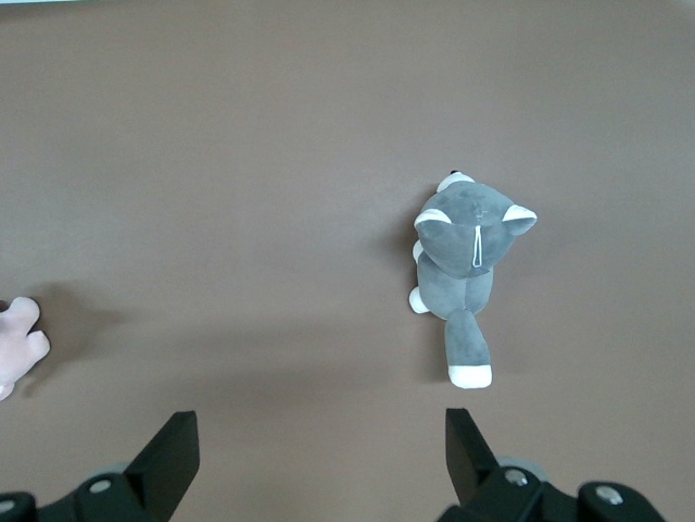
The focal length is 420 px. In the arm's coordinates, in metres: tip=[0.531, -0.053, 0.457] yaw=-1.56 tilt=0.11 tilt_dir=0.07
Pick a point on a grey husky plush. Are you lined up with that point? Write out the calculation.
Grey husky plush: pixel (469, 223)
Going straight down, the gripper lands at: (342, 301)
Error right in the image ≈ 0.147 m
Error up in the image ≈ 0.101 m
Image right, in the arm's axes = (cos(yaw), sin(yaw)) = (cos(-1.56), sin(-1.56)) = (0.011, -1.000)
Image up, in the arm's axes = (-sin(yaw), cos(yaw)) = (1.000, 0.011)
Move = error right · image right + error up · image up = 0.147 · (0.011, -1.000) + 0.101 · (1.000, 0.011) = (0.103, -0.146) m
Target = tip + move = (0.531, -0.053) + (0.103, -0.146) = (0.634, -0.199) m
Length of the move = √(0.103² + (-0.146)²) = 0.179 m
Lined up (within 0.02 m)? 0.179 ≥ 0.02, so no
